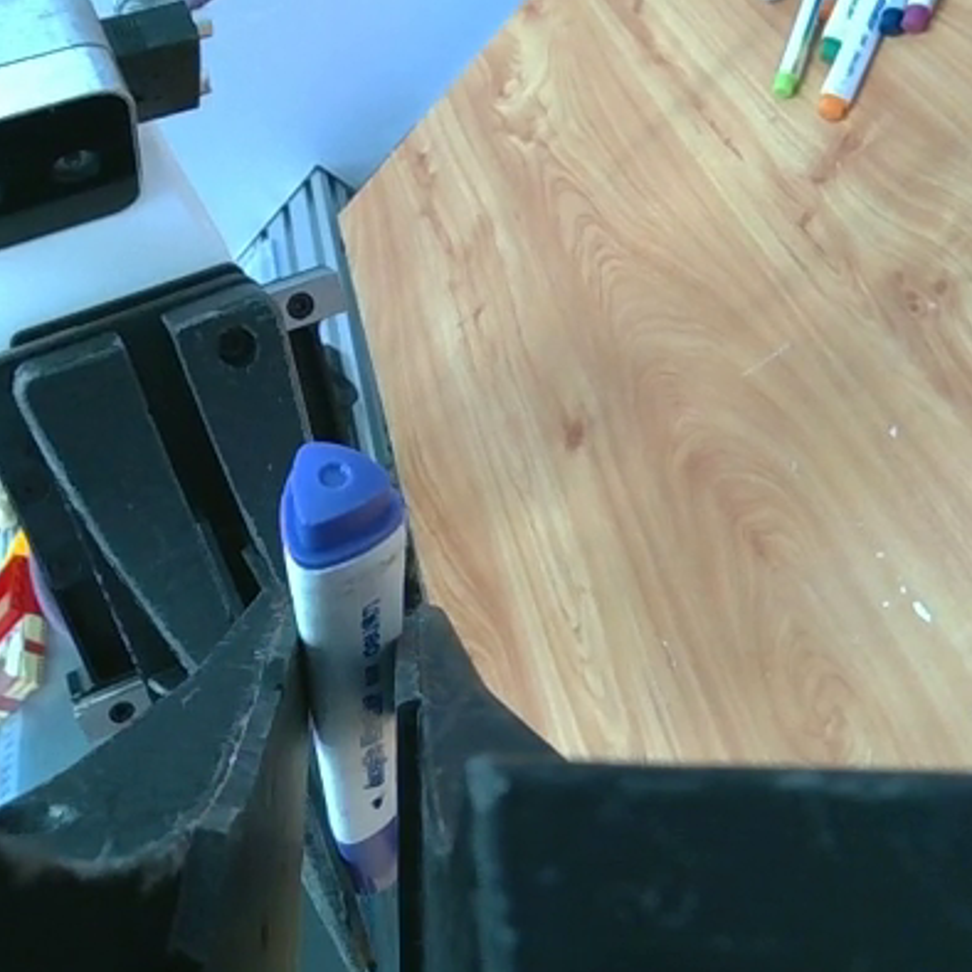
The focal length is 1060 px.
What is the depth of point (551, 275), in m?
0.576
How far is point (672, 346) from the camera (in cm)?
48.9
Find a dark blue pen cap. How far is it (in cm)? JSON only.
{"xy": [341, 504], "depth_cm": 10.8}
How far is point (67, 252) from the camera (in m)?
0.204
